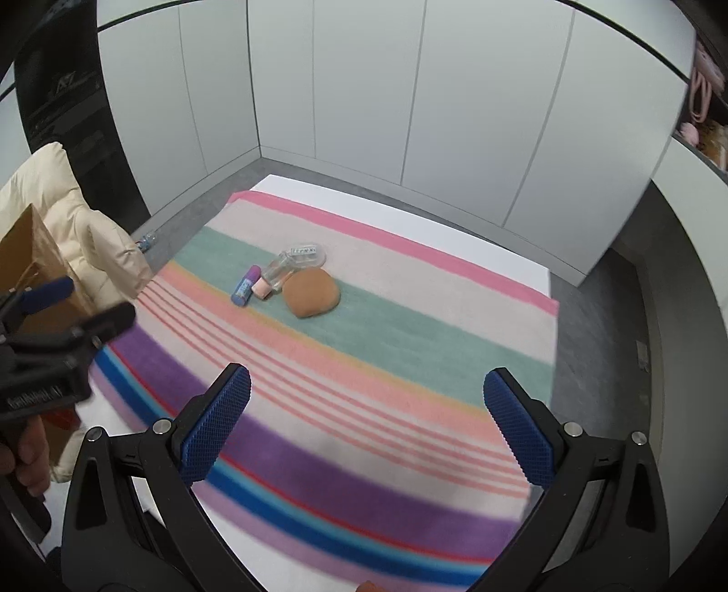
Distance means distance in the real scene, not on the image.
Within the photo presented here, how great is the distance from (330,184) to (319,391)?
117.8 centimetres

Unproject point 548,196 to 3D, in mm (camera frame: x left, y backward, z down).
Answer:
(-664, -813, -327)

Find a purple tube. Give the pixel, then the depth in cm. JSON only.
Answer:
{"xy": [246, 285], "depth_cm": 31.5}

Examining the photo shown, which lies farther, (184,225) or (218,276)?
(184,225)

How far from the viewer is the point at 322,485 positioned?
0.204 m

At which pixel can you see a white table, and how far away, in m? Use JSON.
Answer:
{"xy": [291, 187], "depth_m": 0.471}

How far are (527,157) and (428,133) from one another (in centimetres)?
37.6

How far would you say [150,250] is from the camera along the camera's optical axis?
3.227 feet

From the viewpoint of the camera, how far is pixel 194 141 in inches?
40.04

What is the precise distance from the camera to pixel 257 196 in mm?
452

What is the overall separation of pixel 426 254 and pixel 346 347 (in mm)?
176

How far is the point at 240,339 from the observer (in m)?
0.289

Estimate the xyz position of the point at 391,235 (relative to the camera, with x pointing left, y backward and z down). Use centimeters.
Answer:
(-3.8, -40.2, -7.4)

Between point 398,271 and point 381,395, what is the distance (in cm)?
16.3

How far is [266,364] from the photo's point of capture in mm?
274

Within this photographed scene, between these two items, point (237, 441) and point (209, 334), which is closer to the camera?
point (237, 441)

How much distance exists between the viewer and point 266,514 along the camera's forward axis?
180 mm

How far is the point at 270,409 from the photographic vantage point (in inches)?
9.67

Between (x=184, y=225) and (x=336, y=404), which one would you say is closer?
(x=336, y=404)

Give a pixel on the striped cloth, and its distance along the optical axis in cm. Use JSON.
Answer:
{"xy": [346, 401], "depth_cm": 25.7}
